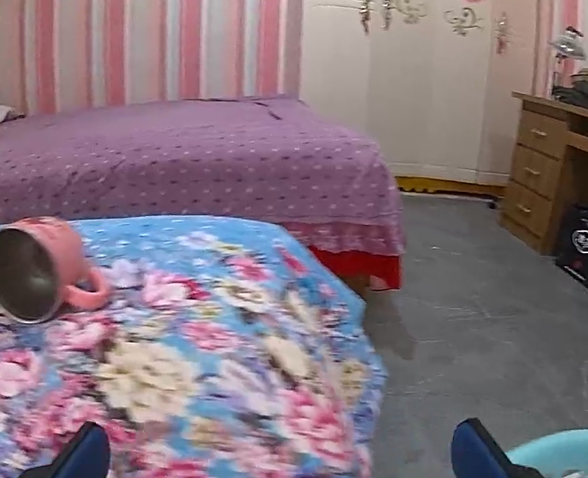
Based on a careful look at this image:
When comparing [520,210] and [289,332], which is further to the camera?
[520,210]

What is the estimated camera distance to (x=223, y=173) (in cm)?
96.5

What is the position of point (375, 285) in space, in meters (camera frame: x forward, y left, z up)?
(1.133, -0.221, -0.124)

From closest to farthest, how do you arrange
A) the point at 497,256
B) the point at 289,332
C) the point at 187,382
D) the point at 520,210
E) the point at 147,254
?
the point at 187,382
the point at 289,332
the point at 147,254
the point at 497,256
the point at 520,210

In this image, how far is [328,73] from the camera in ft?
7.334

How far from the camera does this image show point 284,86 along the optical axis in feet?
9.217

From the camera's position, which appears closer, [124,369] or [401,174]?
[124,369]

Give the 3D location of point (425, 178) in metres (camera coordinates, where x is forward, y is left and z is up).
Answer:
(2.541, -0.819, 0.391)

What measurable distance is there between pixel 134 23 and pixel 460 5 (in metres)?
2.090

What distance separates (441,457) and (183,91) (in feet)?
8.796

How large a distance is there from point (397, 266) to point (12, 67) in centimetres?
296.0

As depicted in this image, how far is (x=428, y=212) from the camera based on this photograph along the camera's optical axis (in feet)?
7.310

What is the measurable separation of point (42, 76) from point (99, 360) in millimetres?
3053

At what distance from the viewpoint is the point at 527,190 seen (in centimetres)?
191.0

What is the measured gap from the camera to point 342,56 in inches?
86.94

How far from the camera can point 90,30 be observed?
2431 mm

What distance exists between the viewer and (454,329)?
1193mm

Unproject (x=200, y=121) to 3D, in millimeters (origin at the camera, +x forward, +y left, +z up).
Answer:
(1346, 304, 395)

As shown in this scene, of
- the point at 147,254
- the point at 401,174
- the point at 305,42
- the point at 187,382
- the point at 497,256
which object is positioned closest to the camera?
the point at 187,382

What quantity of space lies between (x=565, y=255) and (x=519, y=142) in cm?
64.8

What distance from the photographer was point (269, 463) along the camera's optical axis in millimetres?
180

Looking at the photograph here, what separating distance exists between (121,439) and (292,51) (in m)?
2.772
